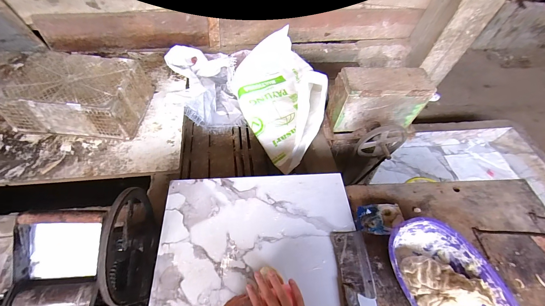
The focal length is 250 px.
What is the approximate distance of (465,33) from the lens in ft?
4.87

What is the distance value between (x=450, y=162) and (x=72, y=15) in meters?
2.56

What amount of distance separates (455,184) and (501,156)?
1.75 m

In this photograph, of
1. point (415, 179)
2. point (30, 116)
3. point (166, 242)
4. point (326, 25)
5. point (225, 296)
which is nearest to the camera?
point (225, 296)

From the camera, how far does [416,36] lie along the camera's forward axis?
1.68 metres

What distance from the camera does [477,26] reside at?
1448mm

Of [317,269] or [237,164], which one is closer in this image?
[317,269]

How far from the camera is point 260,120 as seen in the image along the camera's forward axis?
116.1 centimetres

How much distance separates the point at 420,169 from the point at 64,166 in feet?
6.80

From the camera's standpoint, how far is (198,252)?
600 millimetres

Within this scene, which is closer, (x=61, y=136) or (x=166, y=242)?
(x=166, y=242)

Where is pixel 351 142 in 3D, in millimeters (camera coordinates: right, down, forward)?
(345, -44, 1093)

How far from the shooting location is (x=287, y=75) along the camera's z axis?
1.32m

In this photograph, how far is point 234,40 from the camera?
1492 mm

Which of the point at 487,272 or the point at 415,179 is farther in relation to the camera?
the point at 415,179

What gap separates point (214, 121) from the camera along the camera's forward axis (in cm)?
132.1

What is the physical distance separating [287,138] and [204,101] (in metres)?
0.48

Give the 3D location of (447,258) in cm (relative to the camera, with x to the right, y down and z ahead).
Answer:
(44.4, 26.7, 63.3)

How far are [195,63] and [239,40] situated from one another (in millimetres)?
347

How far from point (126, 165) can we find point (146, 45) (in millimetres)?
812

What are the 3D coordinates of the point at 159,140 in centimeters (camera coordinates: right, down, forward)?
(-47.1, -5.2, 104.4)

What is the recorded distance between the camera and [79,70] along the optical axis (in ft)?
3.53

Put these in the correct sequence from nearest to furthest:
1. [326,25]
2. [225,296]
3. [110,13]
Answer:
[225,296], [110,13], [326,25]
